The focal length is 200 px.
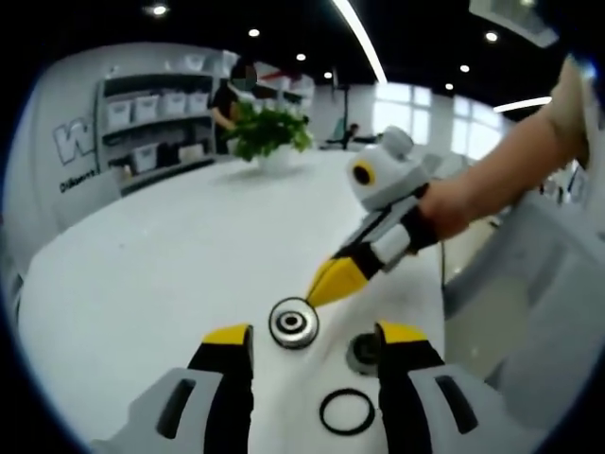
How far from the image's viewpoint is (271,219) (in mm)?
421

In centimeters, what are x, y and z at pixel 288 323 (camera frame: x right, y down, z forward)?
(-2.1, 8.7, 18.0)

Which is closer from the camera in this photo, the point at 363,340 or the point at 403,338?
the point at 403,338

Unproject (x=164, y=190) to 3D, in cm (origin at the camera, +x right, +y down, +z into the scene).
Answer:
(-61.2, -17.6, 67.3)

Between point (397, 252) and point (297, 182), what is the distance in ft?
1.953

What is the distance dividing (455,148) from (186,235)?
5303 millimetres

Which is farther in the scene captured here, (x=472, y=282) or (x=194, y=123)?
(x=194, y=123)

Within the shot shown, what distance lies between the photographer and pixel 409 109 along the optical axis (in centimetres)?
369.8

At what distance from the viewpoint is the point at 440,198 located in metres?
0.176

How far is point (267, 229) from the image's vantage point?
385mm

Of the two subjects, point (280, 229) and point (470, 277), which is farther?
point (280, 229)

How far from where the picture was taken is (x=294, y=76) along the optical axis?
322.3cm

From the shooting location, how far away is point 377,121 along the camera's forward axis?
162.72 inches

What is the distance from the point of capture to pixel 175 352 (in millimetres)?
147

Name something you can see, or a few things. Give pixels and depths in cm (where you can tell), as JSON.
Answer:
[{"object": "bare metal wheel", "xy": [293, 323], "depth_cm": 18.0}, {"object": "loose black ring", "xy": [346, 411]}]

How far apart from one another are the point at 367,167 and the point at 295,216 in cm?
27.0

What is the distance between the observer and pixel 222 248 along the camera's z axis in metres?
0.324

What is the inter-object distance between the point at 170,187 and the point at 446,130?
206.09 inches
